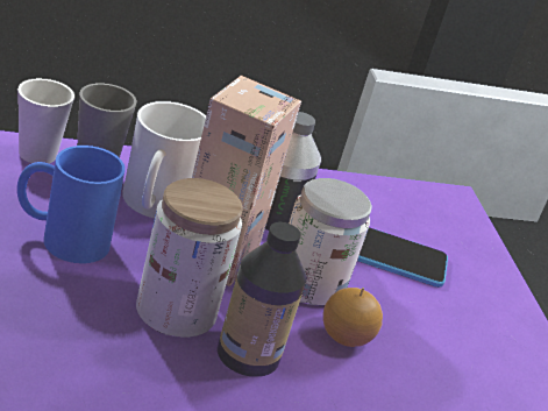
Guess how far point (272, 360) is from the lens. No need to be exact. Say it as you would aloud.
One hundred two centimetres
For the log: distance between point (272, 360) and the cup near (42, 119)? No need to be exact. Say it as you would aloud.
Forty-one centimetres
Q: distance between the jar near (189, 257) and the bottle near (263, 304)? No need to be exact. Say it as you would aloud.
Eight centimetres
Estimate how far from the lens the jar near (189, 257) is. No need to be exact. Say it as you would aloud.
Ninety-nine centimetres
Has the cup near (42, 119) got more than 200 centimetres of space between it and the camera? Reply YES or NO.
NO
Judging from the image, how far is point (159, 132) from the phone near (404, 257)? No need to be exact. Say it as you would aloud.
Thirty-three centimetres
